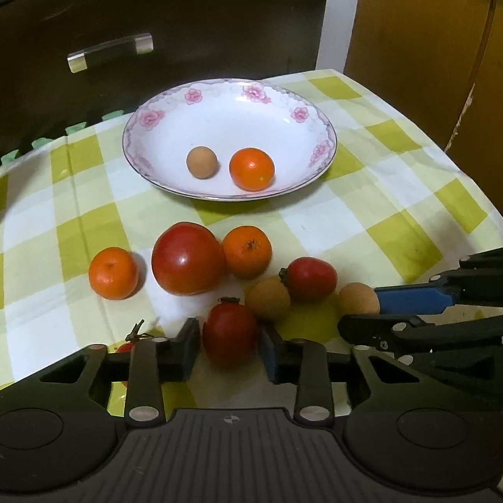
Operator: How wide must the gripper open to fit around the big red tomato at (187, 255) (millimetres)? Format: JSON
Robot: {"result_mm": 42}
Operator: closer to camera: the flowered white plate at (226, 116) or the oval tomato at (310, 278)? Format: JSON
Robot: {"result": "oval tomato"}
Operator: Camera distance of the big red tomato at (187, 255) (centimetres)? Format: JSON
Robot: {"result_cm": 15.6}
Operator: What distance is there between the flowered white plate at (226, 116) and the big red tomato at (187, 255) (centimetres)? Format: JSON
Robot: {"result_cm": 18.6}
